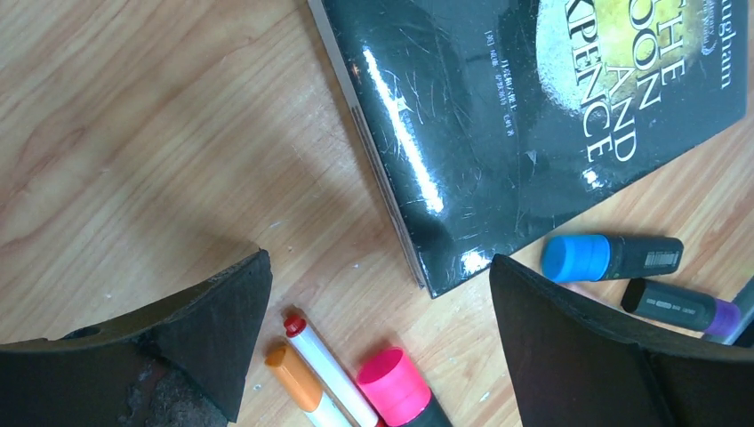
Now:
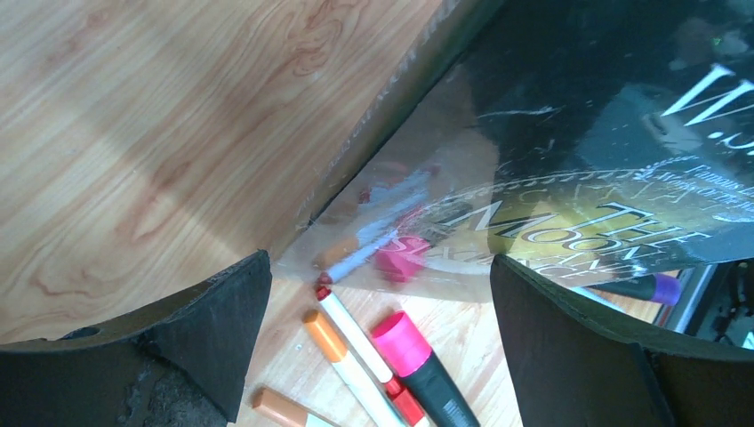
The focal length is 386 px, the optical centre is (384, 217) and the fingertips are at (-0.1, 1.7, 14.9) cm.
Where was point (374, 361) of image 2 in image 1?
[356, 405]
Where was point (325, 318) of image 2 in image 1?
[297, 357]
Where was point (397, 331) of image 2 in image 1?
[392, 378]
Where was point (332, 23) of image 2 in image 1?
out of view
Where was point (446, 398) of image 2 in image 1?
out of view
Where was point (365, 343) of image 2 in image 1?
[348, 386]
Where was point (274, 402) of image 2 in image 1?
out of view
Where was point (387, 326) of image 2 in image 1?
[379, 369]
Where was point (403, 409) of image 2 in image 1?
out of view
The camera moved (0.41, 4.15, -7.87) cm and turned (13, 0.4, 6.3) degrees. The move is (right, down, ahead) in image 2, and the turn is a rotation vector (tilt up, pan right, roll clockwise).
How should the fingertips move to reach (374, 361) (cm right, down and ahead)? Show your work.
Match in image 1: (356, 405)
Lens distortion: small
Without the rotation = (356, 405) rotated by (-13, -0.4, -6.3) degrees = (378, 532)
Disparity in y = 532 - 361 = 171 px
Pixels from centre = 532 - 217 = 315 px
Depth = (focal length * move down - pixels from centre * move ahead) / disparity = (386 * 4.15 - 315 * (-7.87)) / 171 = (1601.9 - (-2479.05)) / 171 = 4080.95 / 171 = 23.9 cm
Right of the camera = (x - centre x) * depth / focal length = (374 - 384) * 23.9 / 386 = -0.6 cm
Down from the camera = (y - centre y) * depth / focal length = (361 - 217) * 23.9 / 386 = 8.9 cm
Offset = (right, down, depth) - fingertips = (-0.6, 8.9, 23.9) - (-0.1, 1.7, 14.9) = (-0.5, 7.2, 9.0) cm
Between the fingers? no
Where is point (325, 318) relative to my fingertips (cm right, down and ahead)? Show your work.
Match in image 1: (297, 357)
Lens distortion: small
Without the rotation = (297, 357) rotated by (-13, -0.4, -6.3) degrees = (306, 478)
Disparity in y = 478 - 318 = 160 px
Pixels from centre = 478 - 217 = 261 px
Depth = (focal length * move down - pixels from centre * move ahead) / disparity = (386 * 4.15 - 261 * (-7.87)) / 160 = (1601.9 - (-2054.07)) / 160 = 3655.97 / 160 = 22.8 cm
Right of the camera = (x - centre x) * depth / focal length = (325 - 384) * 22.8 / 386 = -3.5 cm
Down from the camera = (y - centre y) * depth / focal length = (318 - 217) * 22.8 / 386 = 6.0 cm
Offset = (right, down, depth) - fingertips = (-3.5, 6.0, 22.8) - (-0.1, 1.7, 14.9) = (-3.4, 4.3, 7.9) cm
Between the fingers? no
